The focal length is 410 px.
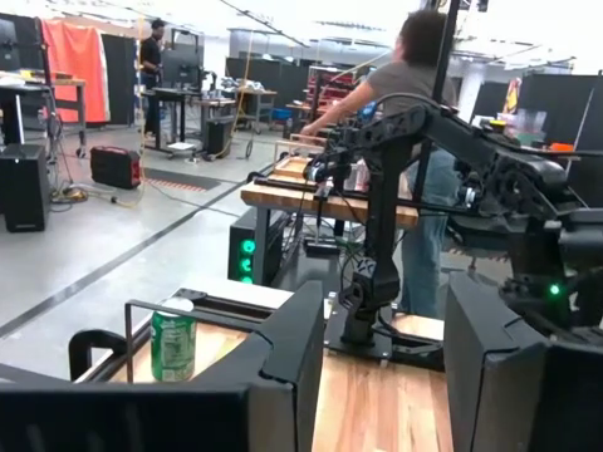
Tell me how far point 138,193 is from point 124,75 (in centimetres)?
222.6

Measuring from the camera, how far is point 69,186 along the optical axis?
3.896m

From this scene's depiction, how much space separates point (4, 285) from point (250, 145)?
11.771 feet

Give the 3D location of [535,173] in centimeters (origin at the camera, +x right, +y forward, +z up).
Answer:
(26.1, 44.0, 5.8)

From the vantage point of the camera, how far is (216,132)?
5370 mm

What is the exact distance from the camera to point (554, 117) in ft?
11.704

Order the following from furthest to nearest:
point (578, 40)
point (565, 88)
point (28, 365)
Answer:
point (578, 40) > point (565, 88) > point (28, 365)

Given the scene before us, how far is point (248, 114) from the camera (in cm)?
546.2

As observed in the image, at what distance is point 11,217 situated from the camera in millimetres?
3109

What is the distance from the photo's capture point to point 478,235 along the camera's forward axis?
1.886 m

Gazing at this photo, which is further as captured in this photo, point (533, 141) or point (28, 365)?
point (533, 141)

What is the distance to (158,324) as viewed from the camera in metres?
0.602

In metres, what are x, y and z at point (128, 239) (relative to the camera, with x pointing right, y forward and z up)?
(-1.332, 3.197, -0.102)

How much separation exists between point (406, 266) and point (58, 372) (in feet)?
5.296

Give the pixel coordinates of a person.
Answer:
(410,75)

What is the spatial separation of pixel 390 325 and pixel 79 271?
95.94 inches

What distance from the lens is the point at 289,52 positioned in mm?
5155

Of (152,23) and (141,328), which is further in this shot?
(152,23)
